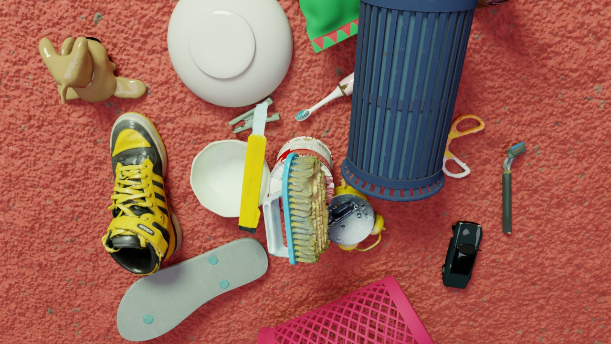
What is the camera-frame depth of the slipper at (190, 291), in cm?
72.3
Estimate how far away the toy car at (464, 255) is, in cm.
68.6
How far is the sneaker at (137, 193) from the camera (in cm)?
63.9
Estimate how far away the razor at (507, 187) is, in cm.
66.0
